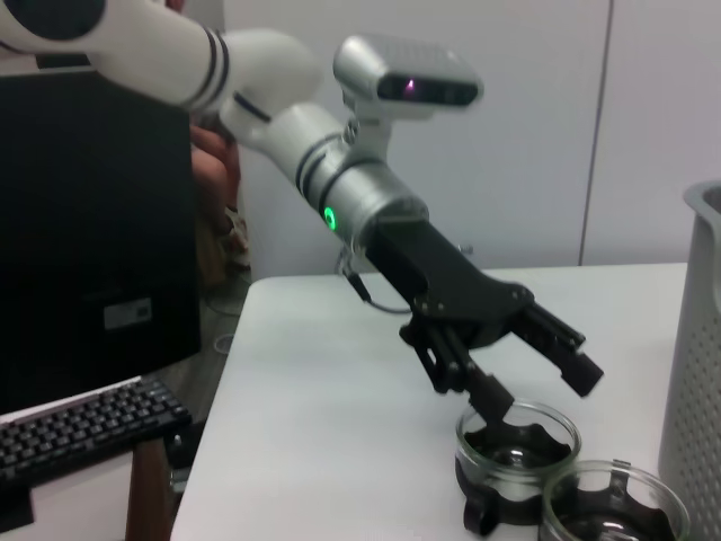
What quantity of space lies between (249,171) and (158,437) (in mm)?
332

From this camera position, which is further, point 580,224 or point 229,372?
point 580,224

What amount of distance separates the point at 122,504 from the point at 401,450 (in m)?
0.39

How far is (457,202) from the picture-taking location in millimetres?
772

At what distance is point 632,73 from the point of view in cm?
71.1

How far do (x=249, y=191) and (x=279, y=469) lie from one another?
393mm

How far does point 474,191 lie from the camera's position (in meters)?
0.77

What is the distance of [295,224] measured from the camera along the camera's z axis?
788 millimetres

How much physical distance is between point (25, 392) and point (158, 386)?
0.620ft

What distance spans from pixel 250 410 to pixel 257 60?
261 millimetres

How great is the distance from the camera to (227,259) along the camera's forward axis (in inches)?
94.10

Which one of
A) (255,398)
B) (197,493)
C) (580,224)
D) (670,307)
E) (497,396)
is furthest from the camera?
(580,224)

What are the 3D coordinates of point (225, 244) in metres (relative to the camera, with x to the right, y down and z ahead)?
(-0.488, -0.105, 2.359)

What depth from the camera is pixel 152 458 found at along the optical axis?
0.80m

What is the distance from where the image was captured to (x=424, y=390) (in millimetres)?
544

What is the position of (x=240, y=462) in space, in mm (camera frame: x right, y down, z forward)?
(-87, 130, 472)

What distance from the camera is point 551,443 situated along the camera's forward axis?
0.44 meters

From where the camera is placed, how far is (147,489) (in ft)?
2.52

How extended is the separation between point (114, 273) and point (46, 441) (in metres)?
0.23

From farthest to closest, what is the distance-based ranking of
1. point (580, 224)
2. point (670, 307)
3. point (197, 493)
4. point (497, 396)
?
1. point (580, 224)
2. point (670, 307)
3. point (197, 493)
4. point (497, 396)

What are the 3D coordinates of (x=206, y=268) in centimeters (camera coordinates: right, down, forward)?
(-54.9, -1.9, 234.1)

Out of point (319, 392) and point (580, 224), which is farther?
point (580, 224)
